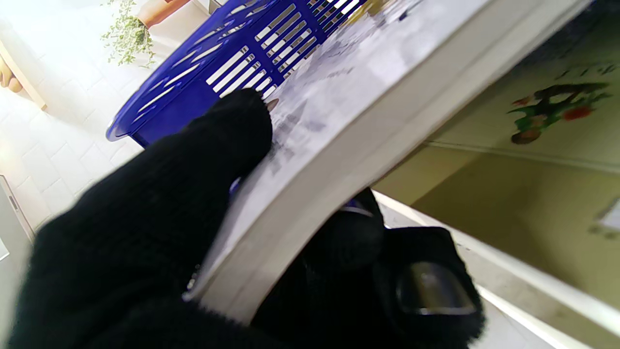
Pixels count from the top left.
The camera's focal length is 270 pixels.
Seen from the camera, which is farther off, the spot at (295, 59) or the spot at (33, 140)? Answer in a sentence. -> The spot at (33, 140) lies farther out.
Is the spot at (268, 69) nearer than 0.1 m to the camera or not? Yes or no? -> no
Find the distance between the spot at (176, 41) and the camera. Measure in m. Answer in a sentence. -> The spot at (176, 41) sits about 0.595 m away.
Depth of the spot at (150, 53) from the viewer? Measure in m. Answer in a sentence. -> It's 0.595 m away.
What is the Euclidean distance between the spot at (150, 53) and the spot at (33, 140)? Measure in m. Tell me briefly. -> Looks like 0.330 m.
How far does the camera sit from the spot at (21, 255)? Measure in m. Tell me briefly. -> Approximately 0.522 m.
From where this photo was taken, how far away is the spot at (22, 201)? Measure in m. Answer in a sentence. -> It's about 0.561 m away.
